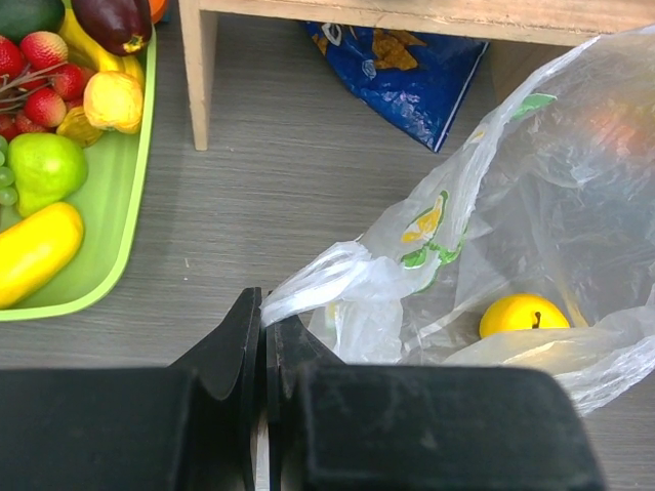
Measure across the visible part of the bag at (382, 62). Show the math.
True span ≈ 21.8 cm
Edges: (305, 28), (462, 98)
Span in pixels = √((462 - 305)² + (98 - 28)²) = 172 px
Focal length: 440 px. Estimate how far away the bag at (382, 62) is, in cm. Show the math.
Depth = focal length · true span / span in pixels = 440 · 21.8 / 172 = 55.8 cm
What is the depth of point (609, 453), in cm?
3.0
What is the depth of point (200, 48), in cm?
36.0
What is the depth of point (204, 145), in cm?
50.2
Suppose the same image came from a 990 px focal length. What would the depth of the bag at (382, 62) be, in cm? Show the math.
Depth = focal length · true span / span in pixels = 990 · 21.8 / 172 = 125.5 cm
